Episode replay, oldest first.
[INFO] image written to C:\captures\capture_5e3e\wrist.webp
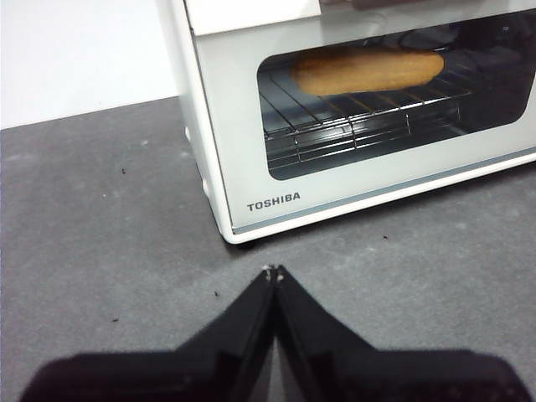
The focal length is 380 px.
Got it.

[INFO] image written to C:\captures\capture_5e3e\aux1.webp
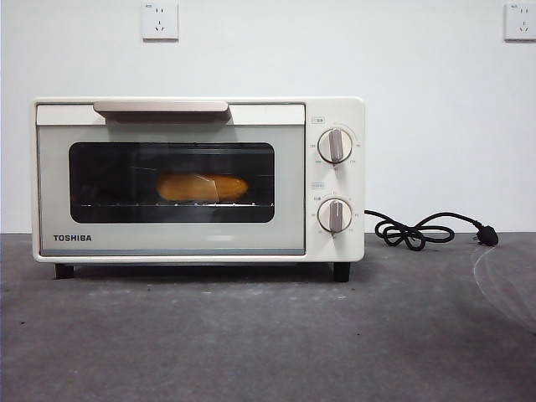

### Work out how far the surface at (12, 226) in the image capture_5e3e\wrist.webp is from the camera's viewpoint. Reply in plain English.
The estimated depth of the surface at (12, 226) in the image capture_5e3e\wrist.webp from the camera is 396 millimetres.

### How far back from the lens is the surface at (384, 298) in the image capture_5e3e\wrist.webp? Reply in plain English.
The z-distance from the camera to the surface at (384, 298) in the image capture_5e3e\wrist.webp is 264 millimetres.

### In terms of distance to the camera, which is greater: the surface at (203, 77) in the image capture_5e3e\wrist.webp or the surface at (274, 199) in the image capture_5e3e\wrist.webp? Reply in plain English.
In terms of distance to the camera, between the surface at (203, 77) in the image capture_5e3e\wrist.webp and the surface at (274, 199) in the image capture_5e3e\wrist.webp the larger belongs to the surface at (274, 199) in the image capture_5e3e\wrist.webp.

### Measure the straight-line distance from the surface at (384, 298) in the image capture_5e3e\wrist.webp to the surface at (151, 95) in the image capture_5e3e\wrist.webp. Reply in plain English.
A straight line from the surface at (384, 298) in the image capture_5e3e\wrist.webp to the surface at (151, 95) in the image capture_5e3e\wrist.webp would be 604 millimetres long.

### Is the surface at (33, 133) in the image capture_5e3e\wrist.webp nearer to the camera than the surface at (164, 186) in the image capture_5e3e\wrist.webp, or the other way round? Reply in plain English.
Between the surface at (33, 133) in the image capture_5e3e\wrist.webp and the surface at (164, 186) in the image capture_5e3e\wrist.webp, the nearer to the camera turns out to be the surface at (164, 186) in the image capture_5e3e\wrist.webp.

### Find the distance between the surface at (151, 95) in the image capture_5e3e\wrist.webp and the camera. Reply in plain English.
Seen from the camera, the surface at (151, 95) in the image capture_5e3e\wrist.webp lies at a depth of 712 millimetres.

